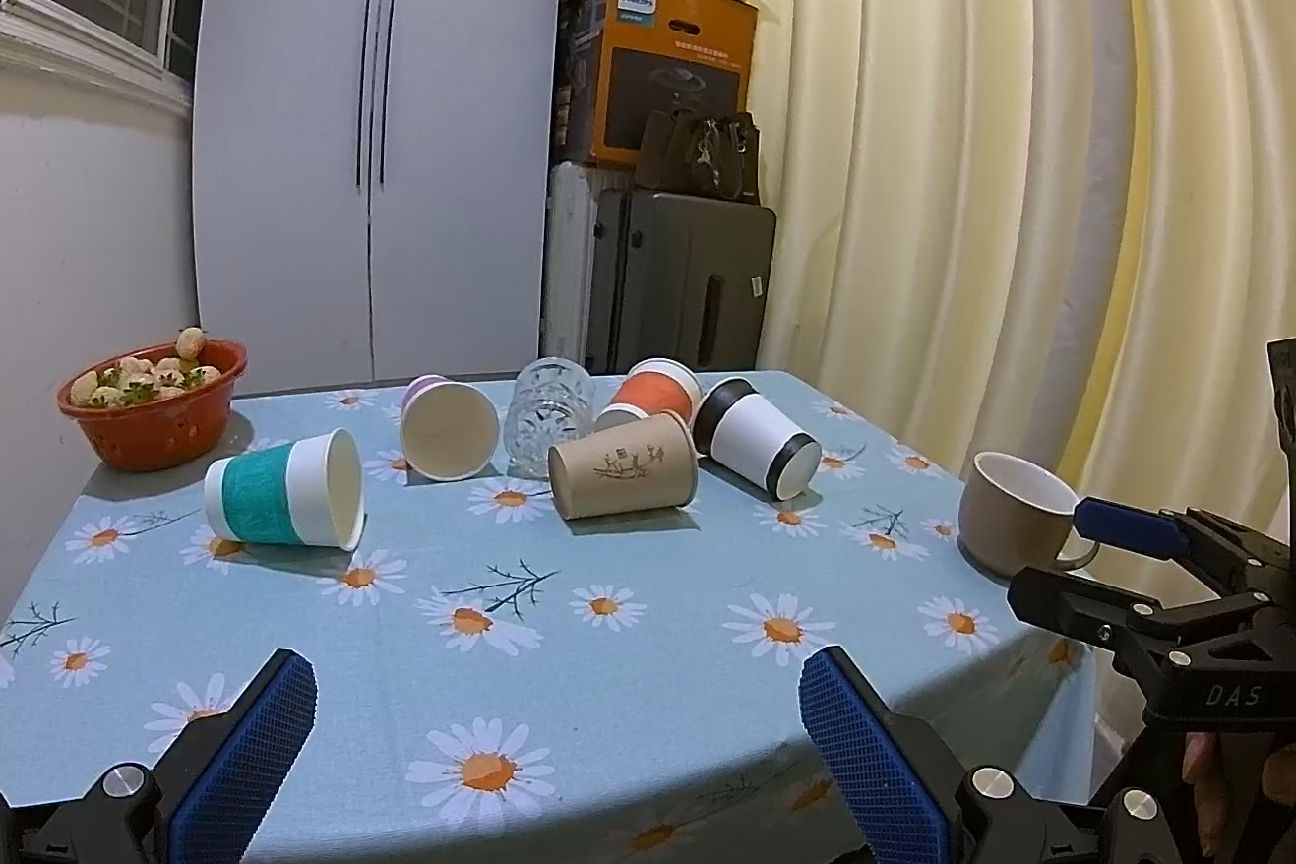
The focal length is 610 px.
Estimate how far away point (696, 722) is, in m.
0.266
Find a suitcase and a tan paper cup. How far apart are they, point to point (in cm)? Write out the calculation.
Suitcase: pixel (682, 270), depth: about 131.3 cm
Tan paper cup: pixel (638, 464), depth: about 39.8 cm
Gap in the image plane: about 53.0 cm
Depth gap = 131.3 - 39.8 = 91.5 cm
Distance = sqrt(gap in the image plane^2 + depth gap^2) = sqrt(53.0^2 + 91.5^2) = 105.7 cm
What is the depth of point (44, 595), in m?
0.284
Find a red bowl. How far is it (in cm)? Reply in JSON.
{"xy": [162, 434], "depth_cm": 41.0}
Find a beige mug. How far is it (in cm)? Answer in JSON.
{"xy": [1015, 514], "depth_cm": 34.3}
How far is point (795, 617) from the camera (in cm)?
33.7
